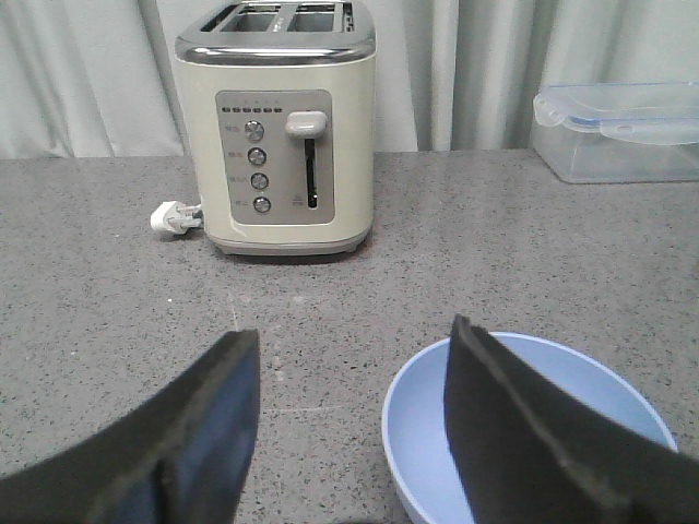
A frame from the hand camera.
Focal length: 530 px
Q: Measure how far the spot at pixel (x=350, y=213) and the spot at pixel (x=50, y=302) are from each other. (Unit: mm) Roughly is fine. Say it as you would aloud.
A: two hundred forty-six millimetres
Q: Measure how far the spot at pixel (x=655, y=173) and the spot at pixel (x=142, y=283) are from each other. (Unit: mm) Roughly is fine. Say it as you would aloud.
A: five hundred thirty-three millimetres
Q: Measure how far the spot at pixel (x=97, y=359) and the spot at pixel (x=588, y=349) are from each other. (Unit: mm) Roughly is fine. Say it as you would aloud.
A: three hundred thirty-nine millimetres
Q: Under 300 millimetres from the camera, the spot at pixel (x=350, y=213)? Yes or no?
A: no
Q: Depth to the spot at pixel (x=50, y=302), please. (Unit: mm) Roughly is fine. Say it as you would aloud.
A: four hundred twenty-three millimetres
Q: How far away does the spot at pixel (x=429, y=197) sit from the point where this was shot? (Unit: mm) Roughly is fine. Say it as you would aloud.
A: five hundred seventy-one millimetres
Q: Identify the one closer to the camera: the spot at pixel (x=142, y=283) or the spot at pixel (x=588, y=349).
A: the spot at pixel (x=588, y=349)
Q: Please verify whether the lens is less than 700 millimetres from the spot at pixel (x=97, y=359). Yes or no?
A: yes
